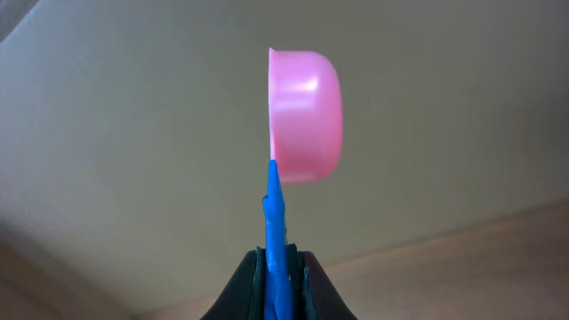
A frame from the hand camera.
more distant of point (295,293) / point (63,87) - Point (63,87).
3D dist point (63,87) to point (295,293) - 63 cm.
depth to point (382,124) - 49 cm.
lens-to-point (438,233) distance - 60 cm.
